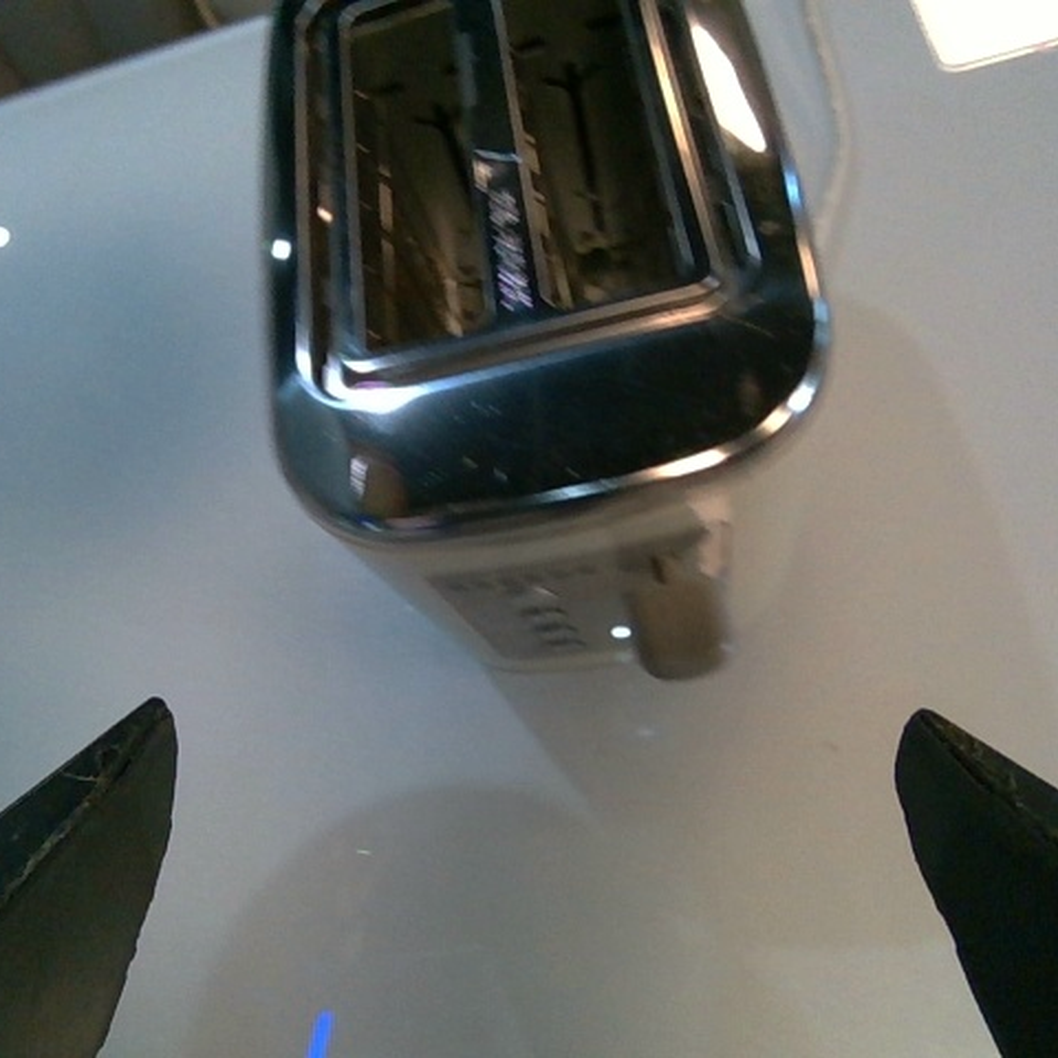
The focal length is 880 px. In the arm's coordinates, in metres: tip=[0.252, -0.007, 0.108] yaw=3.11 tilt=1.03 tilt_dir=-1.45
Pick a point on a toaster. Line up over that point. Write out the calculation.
Toaster: pixel (547, 325)
Where the gripper would land: (649, 929)
Gap right in the picture ≈ -0.006 m
Gap up in the picture ≈ 0.132 m
Picture right, in the arm's axes = (cos(yaw), sin(yaw)) = (cos(3.11), sin(3.11)) = (-1.000, 0.032)
Picture up, in the arm's axes = (-sin(yaw), cos(yaw)) = (-0.032, -1.000)
Move = gap right · picture right + gap up · picture up = -0.006 · (-1.000, 0.032) + 0.132 · (-0.032, -1.000) = (0.002, -0.132) m
Target = tip + move = (0.252, -0.007) + (0.002, -0.132) = (0.254, -0.139) m
Length of the move = √(0.002² + (-0.132)²) = 0.132 m
Lined up before the move (within 0.02 m)? 0.132 ≥ 0.02, so no
